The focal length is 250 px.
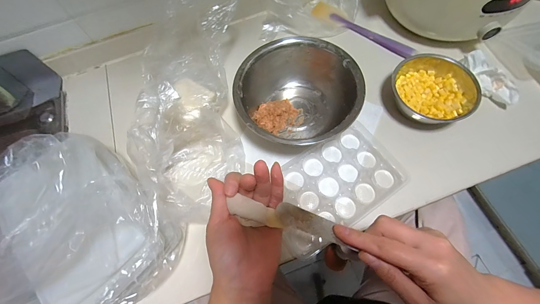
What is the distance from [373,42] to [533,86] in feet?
1.055

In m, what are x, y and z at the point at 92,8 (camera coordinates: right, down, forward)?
(-0.361, -0.290, 0.500)

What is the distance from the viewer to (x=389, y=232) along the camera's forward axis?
22.8cm

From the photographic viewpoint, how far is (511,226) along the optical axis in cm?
93.1

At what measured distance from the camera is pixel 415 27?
20.83 inches

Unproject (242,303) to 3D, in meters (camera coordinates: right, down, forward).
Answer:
(-0.025, 0.134, 0.218)

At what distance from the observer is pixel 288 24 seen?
1.812 feet

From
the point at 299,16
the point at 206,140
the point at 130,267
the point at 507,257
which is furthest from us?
the point at 507,257

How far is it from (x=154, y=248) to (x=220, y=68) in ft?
1.018

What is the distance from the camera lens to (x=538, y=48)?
0.480 m

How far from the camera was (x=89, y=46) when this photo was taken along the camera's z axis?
0.539m

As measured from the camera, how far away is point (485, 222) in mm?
1054

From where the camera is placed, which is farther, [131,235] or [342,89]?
[342,89]

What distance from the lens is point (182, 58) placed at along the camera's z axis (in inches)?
20.12

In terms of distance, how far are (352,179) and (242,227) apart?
10.22 inches

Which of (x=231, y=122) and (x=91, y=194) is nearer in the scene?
(x=91, y=194)

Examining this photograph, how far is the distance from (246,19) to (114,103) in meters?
0.363

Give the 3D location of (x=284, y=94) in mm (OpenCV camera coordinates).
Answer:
(27, -111, 482)

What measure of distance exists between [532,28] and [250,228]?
666 millimetres

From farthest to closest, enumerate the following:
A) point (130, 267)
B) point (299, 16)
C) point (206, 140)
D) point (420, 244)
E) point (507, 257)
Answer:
point (507, 257) > point (299, 16) > point (206, 140) > point (130, 267) > point (420, 244)

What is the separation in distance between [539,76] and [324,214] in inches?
19.47

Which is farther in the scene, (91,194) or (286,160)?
(286,160)

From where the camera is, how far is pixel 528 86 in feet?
1.629
